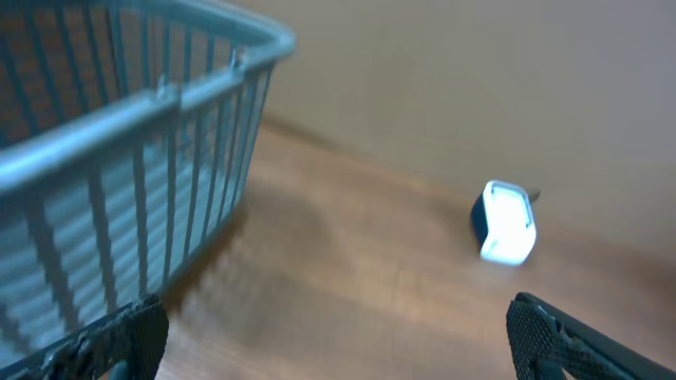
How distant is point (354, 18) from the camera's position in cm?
62.4

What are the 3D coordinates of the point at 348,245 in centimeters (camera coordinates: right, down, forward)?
(1.4, 8.7, 54.9)

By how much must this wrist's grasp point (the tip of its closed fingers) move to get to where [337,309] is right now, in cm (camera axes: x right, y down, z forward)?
(-0.1, 12.2, 35.5)

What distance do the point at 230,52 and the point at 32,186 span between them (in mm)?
341

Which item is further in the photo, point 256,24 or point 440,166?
point 440,166

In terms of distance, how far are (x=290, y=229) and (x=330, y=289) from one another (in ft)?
0.40

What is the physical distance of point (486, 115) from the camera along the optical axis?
0.67 metres

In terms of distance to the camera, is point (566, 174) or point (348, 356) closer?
point (348, 356)

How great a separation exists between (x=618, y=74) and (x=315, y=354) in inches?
26.20

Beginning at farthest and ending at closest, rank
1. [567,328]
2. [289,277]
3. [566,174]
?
[566,174]
[289,277]
[567,328]

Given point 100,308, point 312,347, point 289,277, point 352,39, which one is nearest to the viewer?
point 100,308

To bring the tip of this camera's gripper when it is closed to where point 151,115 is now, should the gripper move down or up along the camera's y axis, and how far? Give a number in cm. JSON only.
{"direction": "up", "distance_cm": 8.3}

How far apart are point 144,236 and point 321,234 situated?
0.29 metres

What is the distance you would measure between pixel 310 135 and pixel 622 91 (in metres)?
0.60

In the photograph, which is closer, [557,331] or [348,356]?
[557,331]

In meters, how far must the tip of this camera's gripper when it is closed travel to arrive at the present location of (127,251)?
0.26

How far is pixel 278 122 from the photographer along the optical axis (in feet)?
2.59

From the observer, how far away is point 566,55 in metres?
0.58

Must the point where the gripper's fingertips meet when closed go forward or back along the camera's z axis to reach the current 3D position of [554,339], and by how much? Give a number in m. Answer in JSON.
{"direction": "back", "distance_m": 0.020}

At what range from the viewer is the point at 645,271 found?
2.286 feet

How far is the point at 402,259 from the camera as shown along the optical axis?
55.5 centimetres

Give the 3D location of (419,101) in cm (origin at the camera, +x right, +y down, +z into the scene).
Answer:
(16.2, -17.9, 68.6)

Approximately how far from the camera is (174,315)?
1.283 feet

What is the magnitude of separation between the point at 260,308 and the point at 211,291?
64 mm

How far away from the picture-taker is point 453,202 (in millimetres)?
723

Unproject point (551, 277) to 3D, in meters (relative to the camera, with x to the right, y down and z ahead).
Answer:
(0.383, 0.155, 0.611)

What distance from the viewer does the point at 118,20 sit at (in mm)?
466
